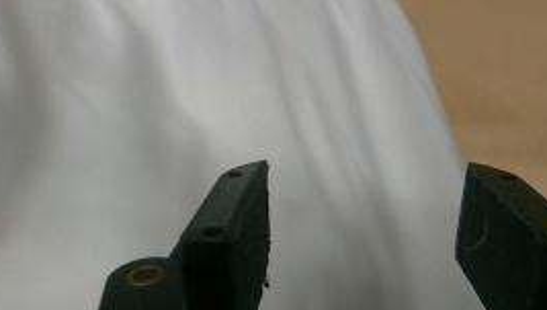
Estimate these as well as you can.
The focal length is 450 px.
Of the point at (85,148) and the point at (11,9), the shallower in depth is the point at (85,148).
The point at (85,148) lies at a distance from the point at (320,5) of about 12.2 centimeters.
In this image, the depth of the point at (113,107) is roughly 18.4 centimeters.
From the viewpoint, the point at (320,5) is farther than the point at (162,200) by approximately 5.1 centimeters.
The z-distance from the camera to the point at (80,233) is 15.7 centimeters.
